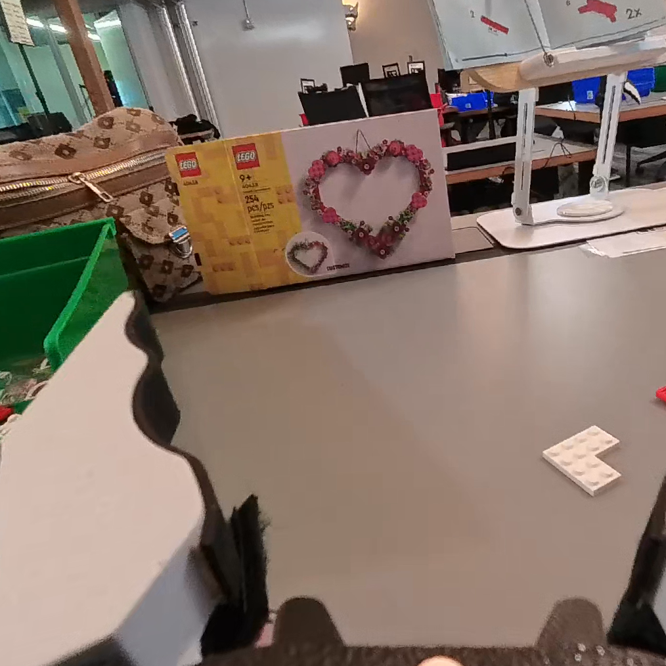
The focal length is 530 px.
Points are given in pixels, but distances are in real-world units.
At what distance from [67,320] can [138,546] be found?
0.545ft

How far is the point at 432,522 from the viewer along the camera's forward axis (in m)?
0.216

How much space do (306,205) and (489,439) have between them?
31.9 centimetres

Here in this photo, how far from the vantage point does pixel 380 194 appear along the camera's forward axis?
1.619ft

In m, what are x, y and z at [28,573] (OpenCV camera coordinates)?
(-0.035, 0.029, 0.072)

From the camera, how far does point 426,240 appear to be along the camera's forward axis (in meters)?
0.508

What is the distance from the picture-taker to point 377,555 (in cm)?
20.8

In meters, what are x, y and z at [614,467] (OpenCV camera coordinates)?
(0.124, 0.059, 0.213)

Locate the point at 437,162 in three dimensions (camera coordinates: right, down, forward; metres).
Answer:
(0.100, -0.159, 0.478)

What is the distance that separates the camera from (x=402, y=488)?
239 millimetres

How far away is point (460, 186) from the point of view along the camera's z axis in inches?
70.79

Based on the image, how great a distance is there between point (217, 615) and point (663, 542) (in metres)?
0.167

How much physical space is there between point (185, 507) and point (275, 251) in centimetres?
45.9

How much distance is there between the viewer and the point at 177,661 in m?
0.072

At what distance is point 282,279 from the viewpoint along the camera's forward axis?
0.533 metres

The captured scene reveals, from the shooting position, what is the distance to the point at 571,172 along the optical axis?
2.283 meters
